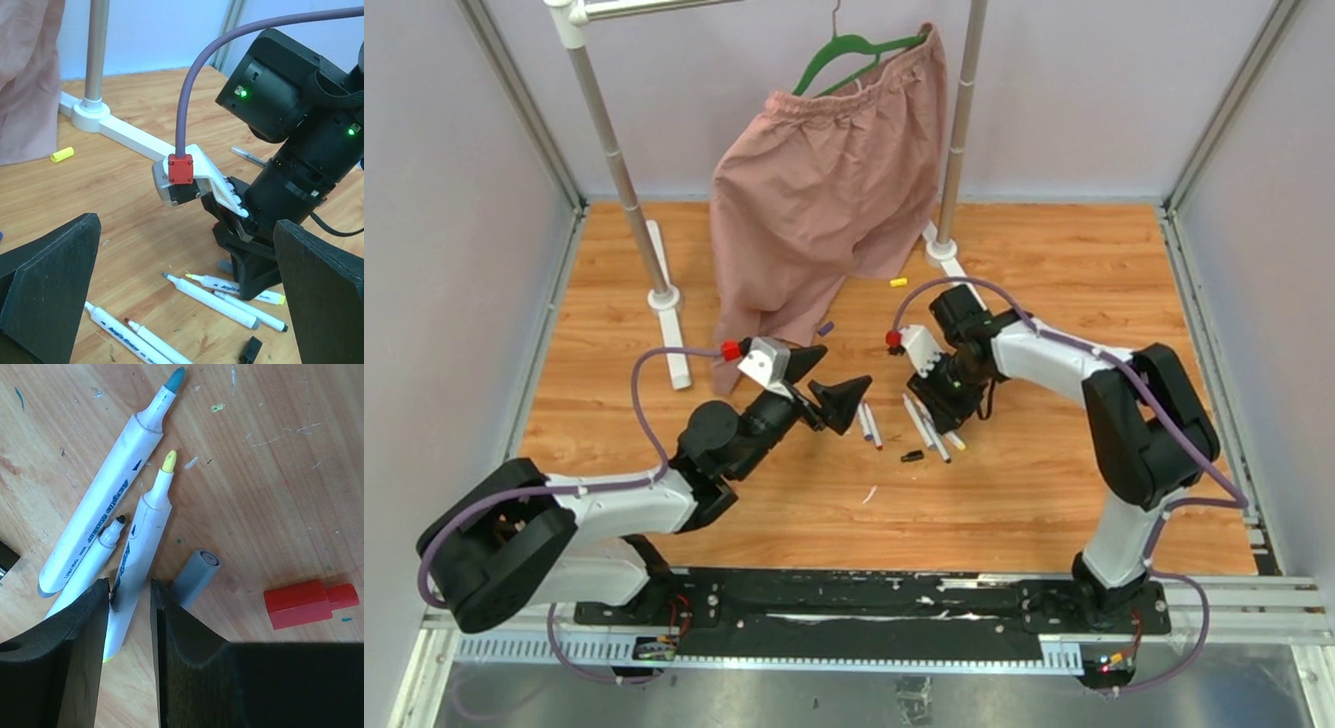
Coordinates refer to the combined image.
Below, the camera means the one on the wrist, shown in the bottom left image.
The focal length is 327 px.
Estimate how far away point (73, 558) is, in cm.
14.0
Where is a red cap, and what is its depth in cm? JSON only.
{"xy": [305, 601], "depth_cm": 13.0}
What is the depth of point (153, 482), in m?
0.126
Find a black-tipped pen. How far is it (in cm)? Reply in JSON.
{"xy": [100, 546], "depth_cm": 13.8}
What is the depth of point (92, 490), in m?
0.125
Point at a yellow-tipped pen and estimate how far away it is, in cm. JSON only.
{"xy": [145, 526], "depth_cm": 12.7}
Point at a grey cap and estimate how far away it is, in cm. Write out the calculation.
Position in the image: (195, 578)
Edge pixels: (182, 569), (206, 585)
Size in the image = √((206 - 182)² + (585 - 569)²) = 29 px
Real size ≈ 1.2 cm
Depth = focal length · real size / size in the image = 327 · 1.2 / 29 = 13.5 cm
